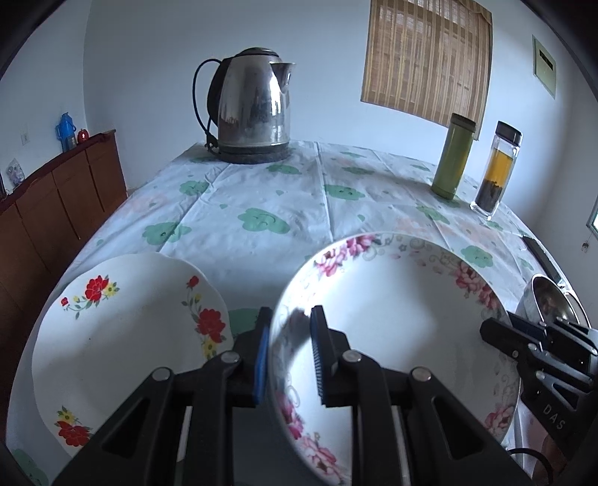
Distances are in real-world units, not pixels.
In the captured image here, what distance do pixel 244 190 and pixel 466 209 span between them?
442 millimetres

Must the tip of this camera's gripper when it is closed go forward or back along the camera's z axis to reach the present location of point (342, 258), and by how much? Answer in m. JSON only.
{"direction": "forward", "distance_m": 0.022}

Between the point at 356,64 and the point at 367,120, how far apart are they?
18.00 inches

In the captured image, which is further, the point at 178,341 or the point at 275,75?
the point at 275,75

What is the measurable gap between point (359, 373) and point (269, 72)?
1.529 feet

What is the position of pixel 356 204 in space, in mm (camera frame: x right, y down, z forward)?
(94, -75, 318)

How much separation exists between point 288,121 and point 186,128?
1.532 meters

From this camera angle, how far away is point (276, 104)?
0.382m

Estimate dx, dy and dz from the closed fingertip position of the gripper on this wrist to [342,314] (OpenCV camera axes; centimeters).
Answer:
(3.4, 0.5, 1.8)

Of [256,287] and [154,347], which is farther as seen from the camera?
[256,287]

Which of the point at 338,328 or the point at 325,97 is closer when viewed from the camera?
the point at 338,328

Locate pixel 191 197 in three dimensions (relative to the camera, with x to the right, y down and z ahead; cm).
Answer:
(-14.8, -8.5, 30.5)

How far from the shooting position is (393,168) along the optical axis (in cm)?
49.0

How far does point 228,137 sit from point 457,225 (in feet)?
1.506

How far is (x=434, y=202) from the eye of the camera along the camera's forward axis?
36.7cm

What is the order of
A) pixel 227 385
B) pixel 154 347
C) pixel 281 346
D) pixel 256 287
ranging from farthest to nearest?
pixel 256 287, pixel 154 347, pixel 281 346, pixel 227 385

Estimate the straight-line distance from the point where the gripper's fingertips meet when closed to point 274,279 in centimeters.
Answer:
7.3

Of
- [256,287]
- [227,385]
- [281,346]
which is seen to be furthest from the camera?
[256,287]

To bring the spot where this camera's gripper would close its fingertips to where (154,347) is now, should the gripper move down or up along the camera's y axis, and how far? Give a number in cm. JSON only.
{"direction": "down", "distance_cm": 3.3}

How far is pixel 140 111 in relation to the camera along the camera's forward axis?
1.335 metres

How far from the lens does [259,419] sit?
0.365 feet

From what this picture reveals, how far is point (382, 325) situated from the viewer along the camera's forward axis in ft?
0.493

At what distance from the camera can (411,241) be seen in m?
0.162

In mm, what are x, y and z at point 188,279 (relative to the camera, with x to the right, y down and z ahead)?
(-77, 18, 159)

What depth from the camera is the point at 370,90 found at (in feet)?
4.251

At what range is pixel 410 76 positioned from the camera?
1156mm

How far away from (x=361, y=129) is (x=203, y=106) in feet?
3.984
